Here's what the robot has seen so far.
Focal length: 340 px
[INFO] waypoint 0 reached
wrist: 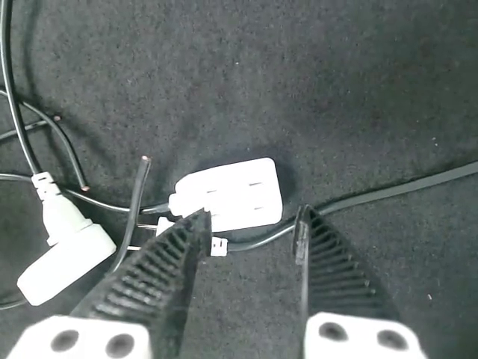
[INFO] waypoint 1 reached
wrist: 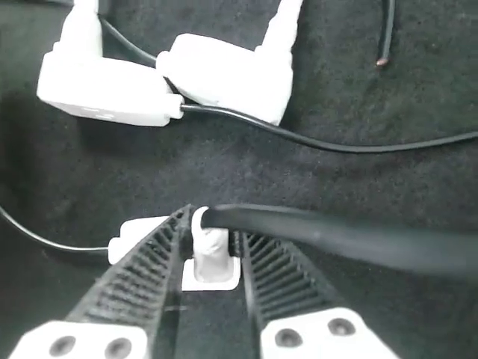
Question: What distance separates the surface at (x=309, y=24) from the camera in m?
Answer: That's 0.150 m.

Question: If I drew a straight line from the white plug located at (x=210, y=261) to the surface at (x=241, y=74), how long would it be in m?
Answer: Best guess: 0.070 m.

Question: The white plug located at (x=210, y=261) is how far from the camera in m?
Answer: The white plug located at (x=210, y=261) sits about 0.117 m away.

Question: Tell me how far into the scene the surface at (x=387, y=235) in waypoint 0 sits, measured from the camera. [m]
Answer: It's 0.167 m away.

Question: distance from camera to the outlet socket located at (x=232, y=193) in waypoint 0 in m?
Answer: Looks like 0.159 m.

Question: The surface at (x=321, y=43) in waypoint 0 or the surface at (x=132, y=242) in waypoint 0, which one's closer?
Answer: the surface at (x=321, y=43) in waypoint 0

